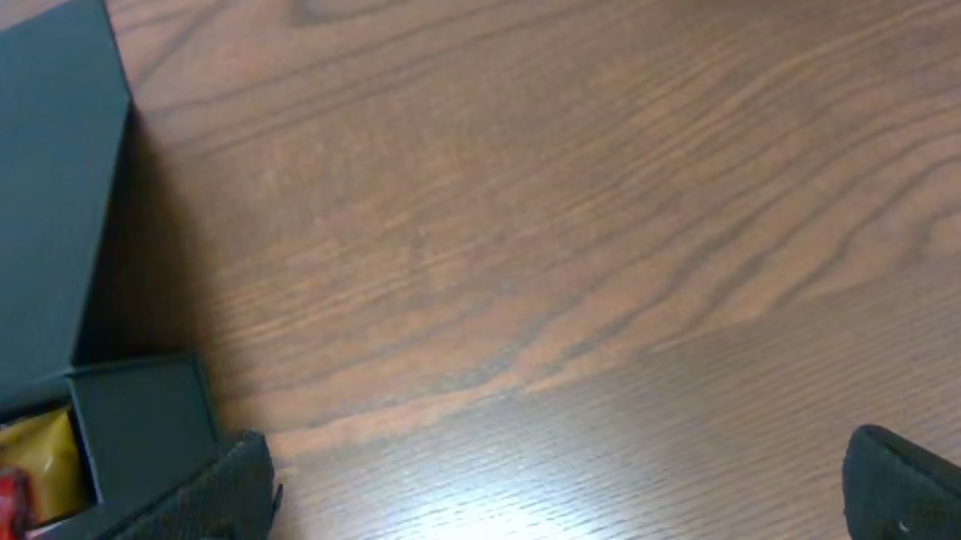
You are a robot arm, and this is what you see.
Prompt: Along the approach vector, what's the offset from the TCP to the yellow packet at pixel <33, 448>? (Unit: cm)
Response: 18.9 cm

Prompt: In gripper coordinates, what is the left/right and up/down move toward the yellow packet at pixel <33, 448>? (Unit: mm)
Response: 302 mm left, 171 mm down

